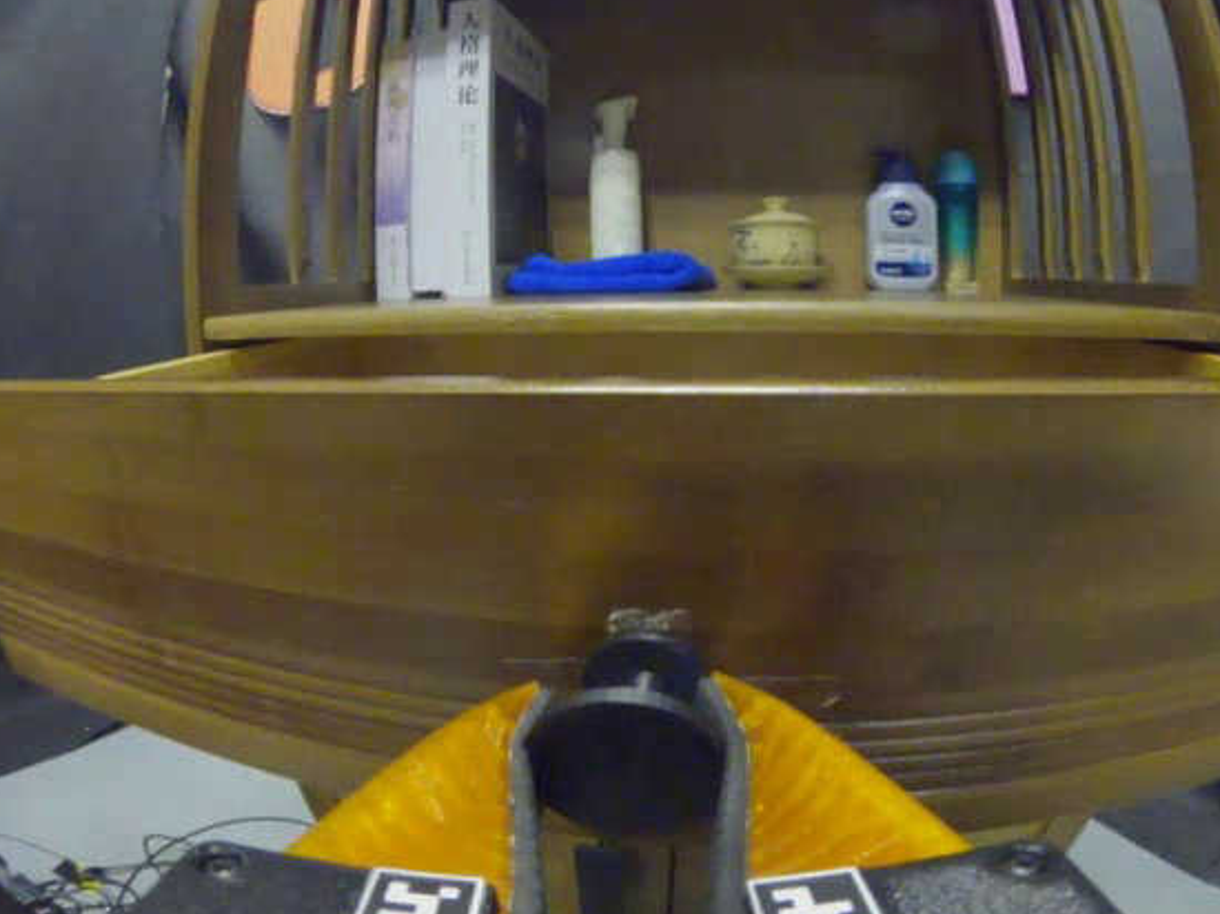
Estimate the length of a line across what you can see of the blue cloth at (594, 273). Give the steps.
Real size: about 14.4 cm
Endpoints: (508, 276), (708, 270)
Apparent size = sqrt((708 - 508)^2 + (276 - 270)^2) = 200 px
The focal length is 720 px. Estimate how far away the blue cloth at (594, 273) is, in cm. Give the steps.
Distance from the camera = focal length * real size / apparent size = 720 * 14.4 / 200 = 51.8 cm
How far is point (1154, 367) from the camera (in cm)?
27.1
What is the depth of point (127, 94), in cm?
90.3
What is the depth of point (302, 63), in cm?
40.1
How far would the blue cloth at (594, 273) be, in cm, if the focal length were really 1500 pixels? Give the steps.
Distance from the camera = focal length * real size / apparent size = 1500 * 14.4 / 200 = 108.0 cm
